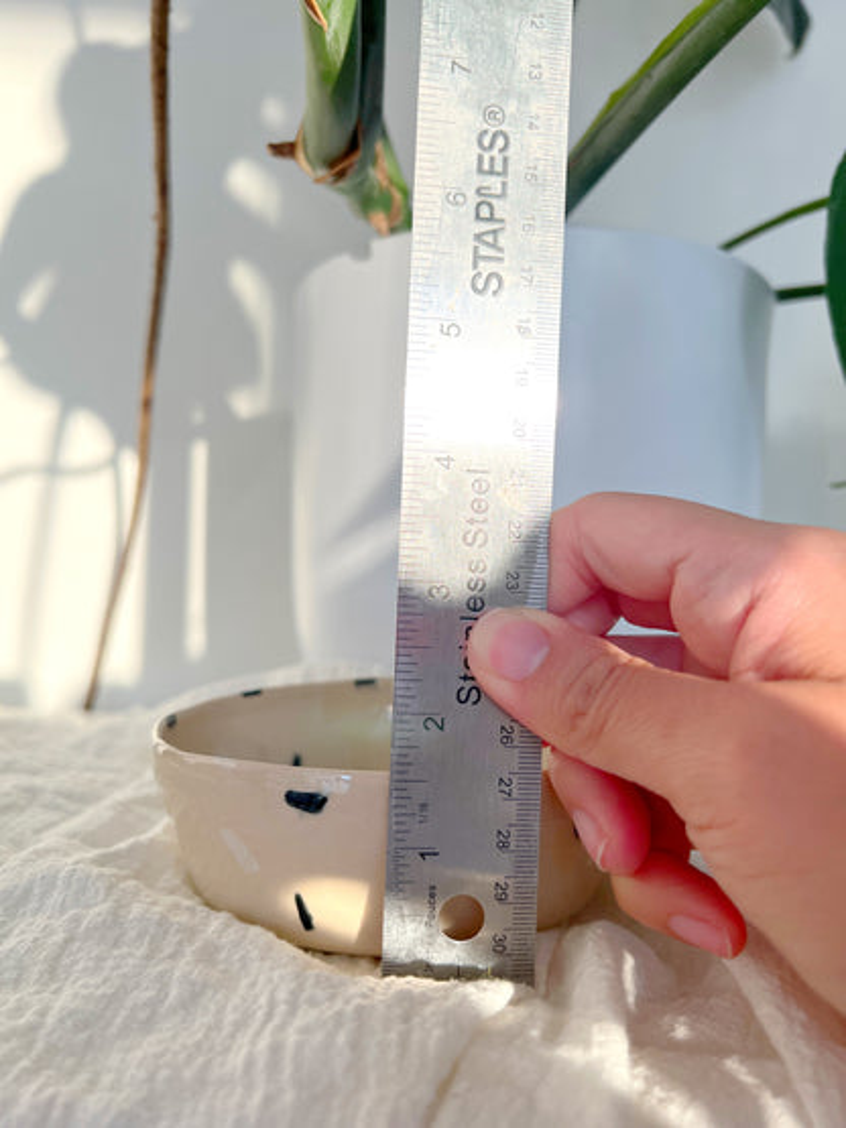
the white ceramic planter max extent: 0.160 metres
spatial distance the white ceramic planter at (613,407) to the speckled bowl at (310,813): 0.179 metres
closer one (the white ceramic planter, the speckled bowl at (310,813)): the speckled bowl
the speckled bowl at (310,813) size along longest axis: 0.100 metres
